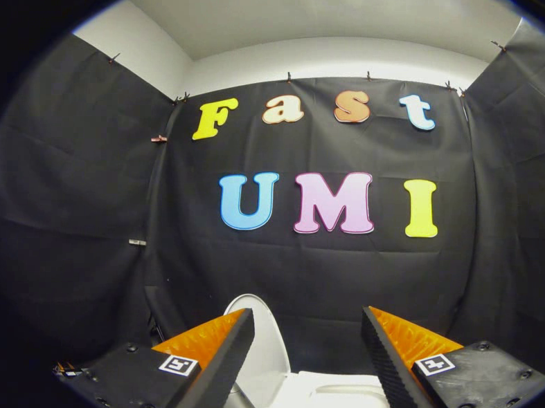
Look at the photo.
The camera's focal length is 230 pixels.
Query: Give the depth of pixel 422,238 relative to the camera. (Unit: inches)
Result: around 31.2 in
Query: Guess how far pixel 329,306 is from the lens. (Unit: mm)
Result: around 821 mm
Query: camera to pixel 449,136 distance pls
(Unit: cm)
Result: around 89.6 cm
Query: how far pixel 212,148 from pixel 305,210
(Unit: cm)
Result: around 68.9 cm
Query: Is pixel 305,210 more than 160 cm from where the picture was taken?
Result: no
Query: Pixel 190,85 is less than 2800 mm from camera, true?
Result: yes
